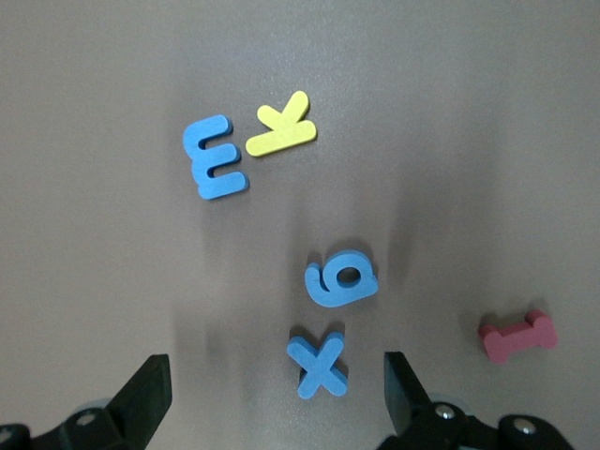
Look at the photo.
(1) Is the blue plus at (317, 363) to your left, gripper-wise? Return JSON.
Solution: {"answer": false}
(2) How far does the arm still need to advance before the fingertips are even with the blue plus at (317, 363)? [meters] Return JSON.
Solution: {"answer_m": 0.015}
